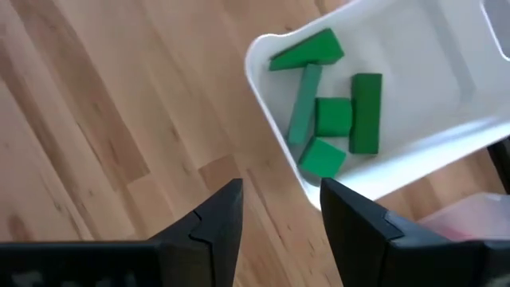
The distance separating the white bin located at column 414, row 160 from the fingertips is 6 inches.
